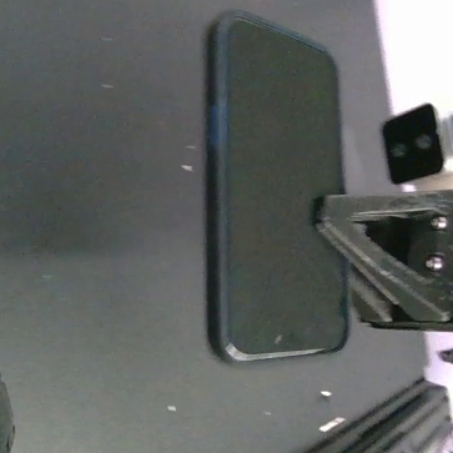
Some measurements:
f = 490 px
Q: How long is the phone at x=276, y=277 in actual size? Answer in cm.
A: 15cm
Q: What's the camera depth reading for the phone at x=276, y=277? Answer in cm.
A: 20cm
